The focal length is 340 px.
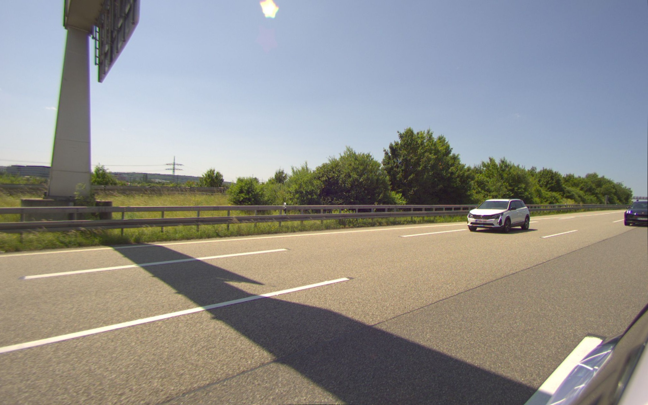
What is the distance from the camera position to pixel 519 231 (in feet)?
55.0

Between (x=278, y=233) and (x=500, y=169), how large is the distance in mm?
39130

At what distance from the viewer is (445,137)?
34518mm

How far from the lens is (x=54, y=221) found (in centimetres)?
1180

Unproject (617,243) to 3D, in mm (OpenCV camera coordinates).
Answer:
(10806, 1557, 12145)

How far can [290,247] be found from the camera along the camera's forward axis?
10.6m

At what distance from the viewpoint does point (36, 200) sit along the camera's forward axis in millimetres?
11520

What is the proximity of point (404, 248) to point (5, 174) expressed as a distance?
33791mm

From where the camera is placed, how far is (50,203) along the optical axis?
38.5 feet

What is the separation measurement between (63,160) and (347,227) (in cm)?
1267

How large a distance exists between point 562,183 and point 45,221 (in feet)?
250

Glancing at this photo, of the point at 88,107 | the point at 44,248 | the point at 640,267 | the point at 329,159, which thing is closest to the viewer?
the point at 640,267

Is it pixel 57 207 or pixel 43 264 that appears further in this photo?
pixel 57 207

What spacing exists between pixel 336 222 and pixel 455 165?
19164mm

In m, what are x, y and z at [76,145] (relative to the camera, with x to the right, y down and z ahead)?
(-9.03, -1.91, 12.42)

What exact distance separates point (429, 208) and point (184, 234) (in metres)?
21.1

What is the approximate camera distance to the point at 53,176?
473 inches

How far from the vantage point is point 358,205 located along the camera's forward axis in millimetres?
22141

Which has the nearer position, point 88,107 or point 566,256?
point 566,256

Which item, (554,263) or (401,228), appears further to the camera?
(401,228)

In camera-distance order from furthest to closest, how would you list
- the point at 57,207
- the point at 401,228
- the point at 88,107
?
the point at 401,228, the point at 88,107, the point at 57,207

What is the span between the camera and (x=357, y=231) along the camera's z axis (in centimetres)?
1636

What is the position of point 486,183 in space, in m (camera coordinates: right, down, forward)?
(20.56, -1.83, 41.37)
